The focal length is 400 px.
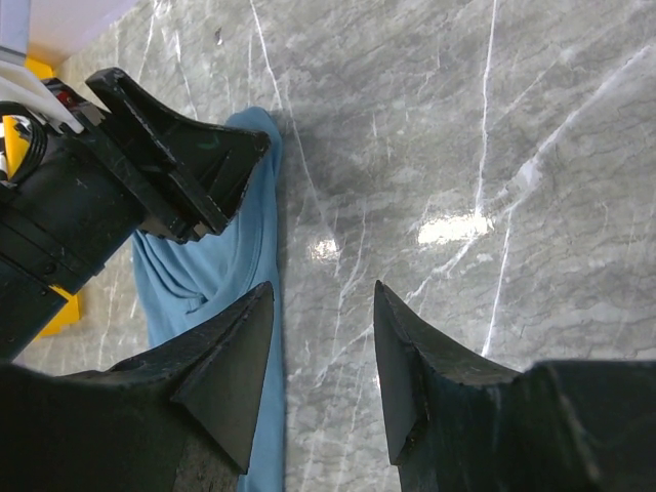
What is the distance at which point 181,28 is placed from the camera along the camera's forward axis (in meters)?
0.391

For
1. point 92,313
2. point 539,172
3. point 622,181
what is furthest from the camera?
point 92,313

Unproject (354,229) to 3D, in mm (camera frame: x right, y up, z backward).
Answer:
(13, 11, -295)

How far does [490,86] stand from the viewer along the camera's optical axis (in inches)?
9.49

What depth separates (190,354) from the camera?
0.083 m

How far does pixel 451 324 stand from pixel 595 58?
0.556 feet

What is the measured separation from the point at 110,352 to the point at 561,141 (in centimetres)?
51.1

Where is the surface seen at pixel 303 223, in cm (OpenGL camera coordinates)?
(-2.5, 1.6, -32.0)

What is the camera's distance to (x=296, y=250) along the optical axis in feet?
1.064

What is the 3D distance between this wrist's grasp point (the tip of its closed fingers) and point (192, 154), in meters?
0.133

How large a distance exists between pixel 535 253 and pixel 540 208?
2.6 centimetres

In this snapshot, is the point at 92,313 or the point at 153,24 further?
the point at 92,313

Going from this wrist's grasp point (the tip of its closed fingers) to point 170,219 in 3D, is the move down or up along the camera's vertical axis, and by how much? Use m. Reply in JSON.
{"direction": "up", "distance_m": 0.032}

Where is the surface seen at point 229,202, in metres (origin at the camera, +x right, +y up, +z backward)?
(-0.067, 0.026, -0.254)

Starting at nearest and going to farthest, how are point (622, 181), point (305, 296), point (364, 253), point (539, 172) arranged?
point (622, 181), point (539, 172), point (364, 253), point (305, 296)

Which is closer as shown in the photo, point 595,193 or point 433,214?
point 595,193

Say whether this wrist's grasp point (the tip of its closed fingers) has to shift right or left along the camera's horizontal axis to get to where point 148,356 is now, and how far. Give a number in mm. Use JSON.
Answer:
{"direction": "left", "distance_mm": 34}

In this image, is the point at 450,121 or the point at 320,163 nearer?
the point at 450,121

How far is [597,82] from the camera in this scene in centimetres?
21.2

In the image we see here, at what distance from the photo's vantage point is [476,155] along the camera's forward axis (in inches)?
9.72

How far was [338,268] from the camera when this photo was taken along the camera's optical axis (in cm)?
30.3

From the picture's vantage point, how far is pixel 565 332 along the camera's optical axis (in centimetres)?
22.4

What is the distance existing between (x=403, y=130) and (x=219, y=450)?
0.233 m

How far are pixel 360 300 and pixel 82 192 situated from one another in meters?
0.185

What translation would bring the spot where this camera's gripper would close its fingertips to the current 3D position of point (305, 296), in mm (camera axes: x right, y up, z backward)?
(-18, -23, -171)

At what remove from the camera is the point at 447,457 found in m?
0.060
